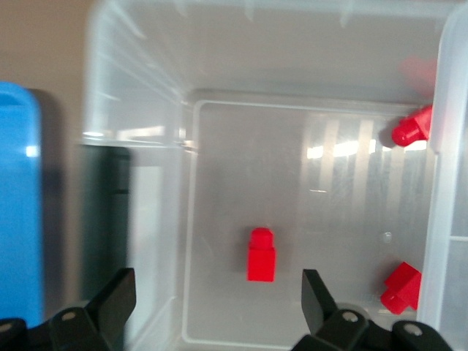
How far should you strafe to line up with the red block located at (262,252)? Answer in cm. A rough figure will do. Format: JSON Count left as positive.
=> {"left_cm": -4}
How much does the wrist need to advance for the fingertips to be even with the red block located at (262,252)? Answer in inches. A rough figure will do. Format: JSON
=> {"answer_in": 6}
